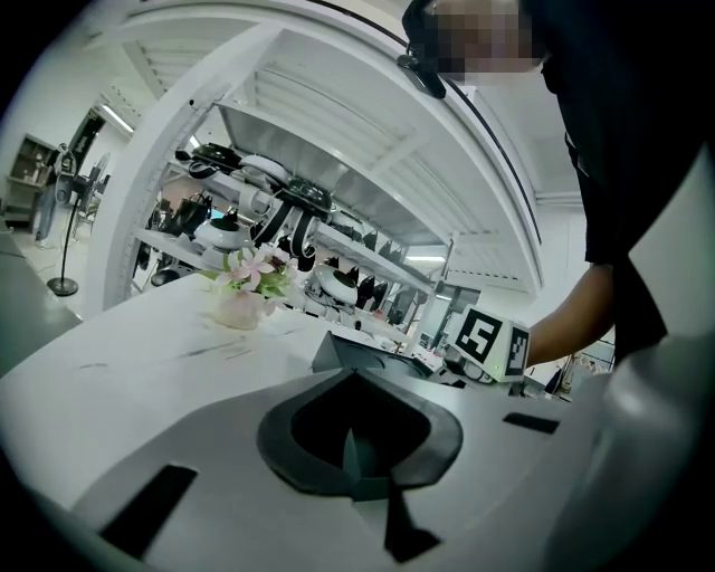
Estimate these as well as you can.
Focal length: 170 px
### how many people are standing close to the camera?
just one.

### Report the depth value at point x=493, y=257.
Approx. 270.2 cm.

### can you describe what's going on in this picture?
it's a fisheye view over a white marbled tabletop, with metal shelves full of black and white gear behind it. a person in dark clothes stands on the right with one arm reaching down, and their face is blurred out. part of a grey device with a dark opening fills the bottom of the view.

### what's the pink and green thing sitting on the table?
it's a small bunch of pink flowers with green leaves in a pale pot.

### Point x=497, y=273 closer than the box at x=358, y=358? (Y/N)
N.

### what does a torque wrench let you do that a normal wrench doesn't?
it lets you tighten a bolt to a specific set torque.

### Give me the range from the camera to point x=294, y=151.
Approx. 86.1 cm.

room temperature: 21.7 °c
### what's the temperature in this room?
21.7 °c

